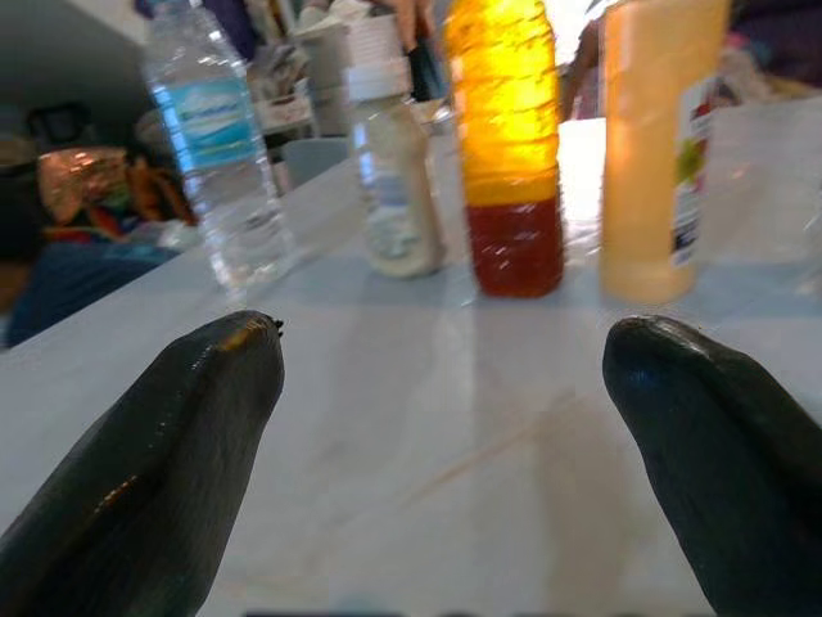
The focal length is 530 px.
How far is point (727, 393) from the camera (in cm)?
6.9
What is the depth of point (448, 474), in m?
0.21
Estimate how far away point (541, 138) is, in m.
0.28
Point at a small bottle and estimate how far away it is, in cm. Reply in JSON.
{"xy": [389, 142], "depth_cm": 32.6}
